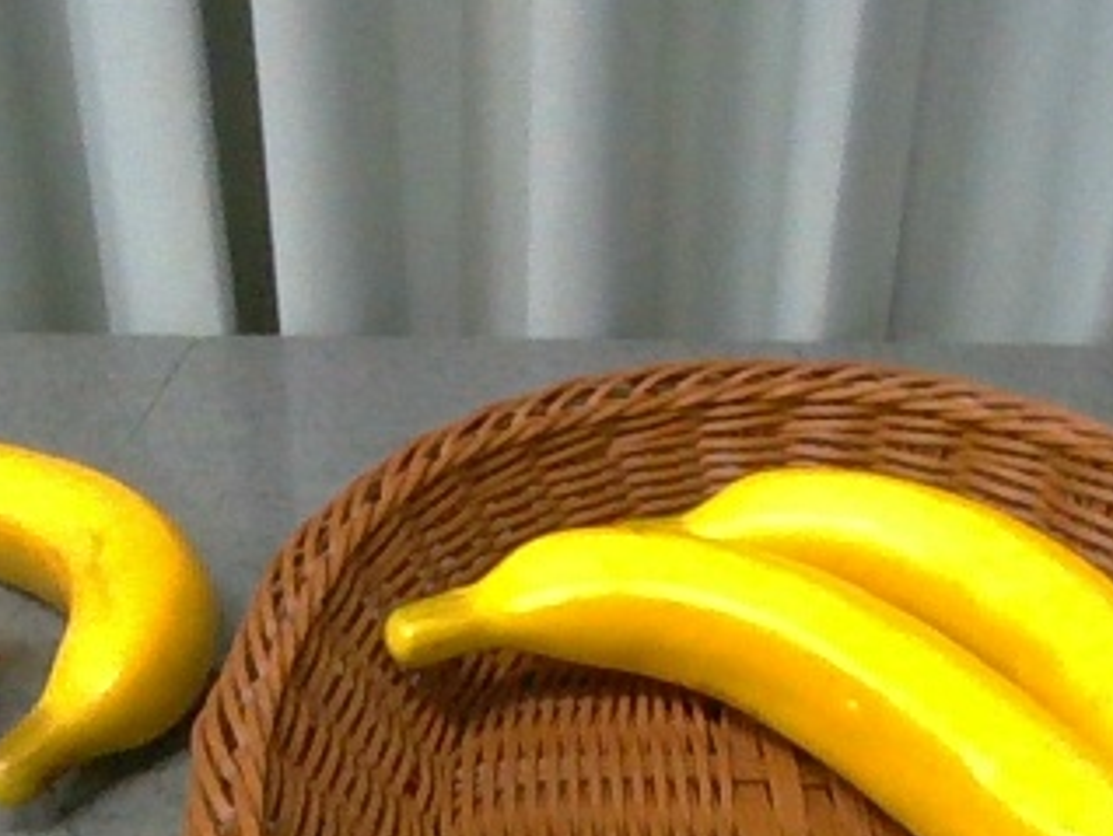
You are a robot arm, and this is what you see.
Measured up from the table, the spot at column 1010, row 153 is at 82 mm.
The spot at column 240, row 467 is 0 mm above the table.
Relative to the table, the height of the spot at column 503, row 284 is 16 mm.
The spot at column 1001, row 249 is 38 mm above the table.
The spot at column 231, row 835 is 67 mm above the table.
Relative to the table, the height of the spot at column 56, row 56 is 115 mm.
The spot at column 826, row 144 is 89 mm above the table.
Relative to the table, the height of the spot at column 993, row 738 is 47 mm.
